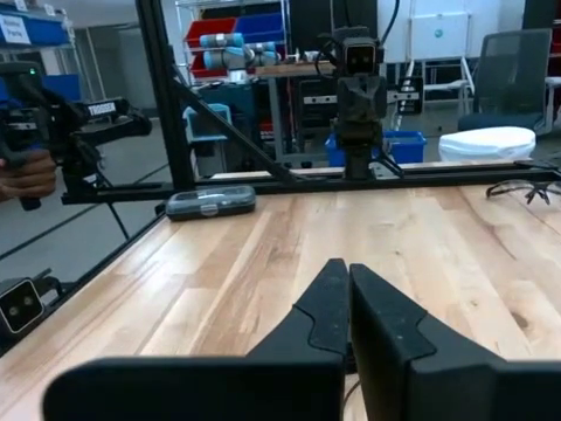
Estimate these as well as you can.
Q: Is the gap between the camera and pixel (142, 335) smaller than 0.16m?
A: no
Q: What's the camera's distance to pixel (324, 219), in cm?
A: 61.5
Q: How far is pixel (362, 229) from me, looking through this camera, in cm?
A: 56.6
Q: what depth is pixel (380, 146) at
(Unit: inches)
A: 29.3
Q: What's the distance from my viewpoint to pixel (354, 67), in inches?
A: 22.1
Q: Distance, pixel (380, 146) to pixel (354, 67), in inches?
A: 8.7
